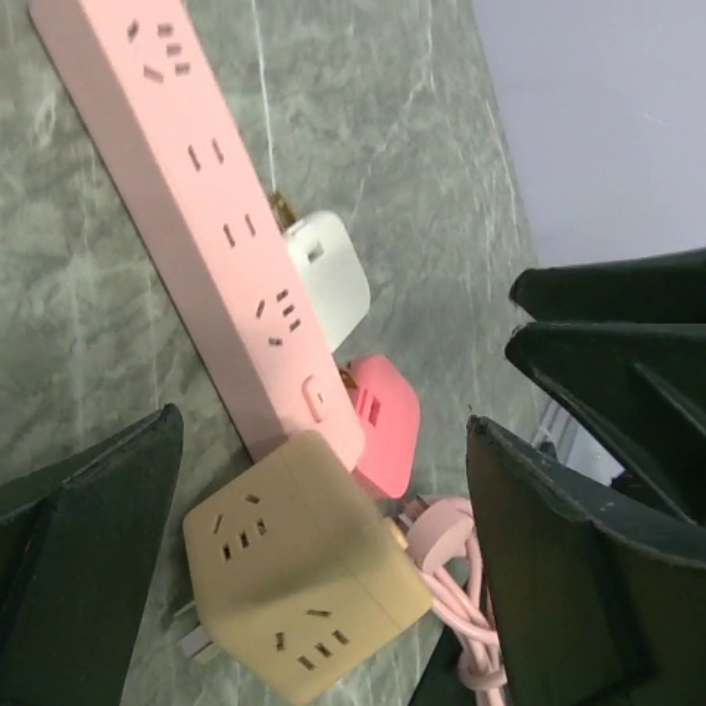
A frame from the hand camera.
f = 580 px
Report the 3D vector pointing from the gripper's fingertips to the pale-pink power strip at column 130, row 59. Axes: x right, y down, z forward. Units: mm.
-61, -110, 28
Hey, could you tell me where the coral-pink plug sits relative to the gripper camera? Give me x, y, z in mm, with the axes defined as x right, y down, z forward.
45, 81, 282
